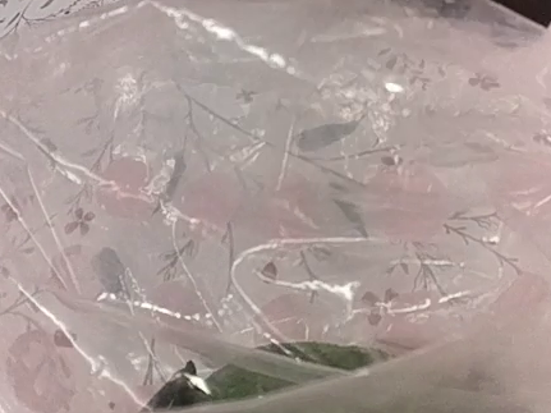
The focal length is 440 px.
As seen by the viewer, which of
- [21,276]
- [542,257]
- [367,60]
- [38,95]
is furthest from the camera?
[38,95]

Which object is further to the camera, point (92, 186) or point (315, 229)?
point (92, 186)

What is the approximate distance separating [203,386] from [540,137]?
0.579 ft

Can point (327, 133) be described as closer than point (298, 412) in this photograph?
No

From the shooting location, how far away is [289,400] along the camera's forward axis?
0.127m

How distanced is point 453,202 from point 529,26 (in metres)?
0.101

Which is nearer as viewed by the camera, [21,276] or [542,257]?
[542,257]

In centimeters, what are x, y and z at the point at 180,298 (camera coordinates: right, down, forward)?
(-3.5, 3.4, 15.6)

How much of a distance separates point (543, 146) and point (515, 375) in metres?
0.108

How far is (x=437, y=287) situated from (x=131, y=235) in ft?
0.398

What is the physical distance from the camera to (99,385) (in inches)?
5.47

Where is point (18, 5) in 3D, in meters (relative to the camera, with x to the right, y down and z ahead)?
(-0.265, -0.191, 0.354)

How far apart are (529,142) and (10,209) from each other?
252mm

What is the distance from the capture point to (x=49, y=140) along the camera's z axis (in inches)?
8.67

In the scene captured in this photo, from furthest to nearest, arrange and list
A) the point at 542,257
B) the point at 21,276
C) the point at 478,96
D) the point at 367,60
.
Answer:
the point at 367,60 > the point at 478,96 > the point at 21,276 > the point at 542,257

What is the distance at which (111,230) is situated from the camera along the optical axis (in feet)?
0.583

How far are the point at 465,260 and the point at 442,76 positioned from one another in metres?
0.106

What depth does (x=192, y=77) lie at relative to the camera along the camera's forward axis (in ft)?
0.760

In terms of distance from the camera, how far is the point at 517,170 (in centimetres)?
16.6

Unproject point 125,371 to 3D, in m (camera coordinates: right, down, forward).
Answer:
(-0.053, 0.058, 0.141)

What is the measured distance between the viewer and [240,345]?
141 mm

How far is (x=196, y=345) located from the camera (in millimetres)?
144

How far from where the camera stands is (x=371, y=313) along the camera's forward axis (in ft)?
0.463
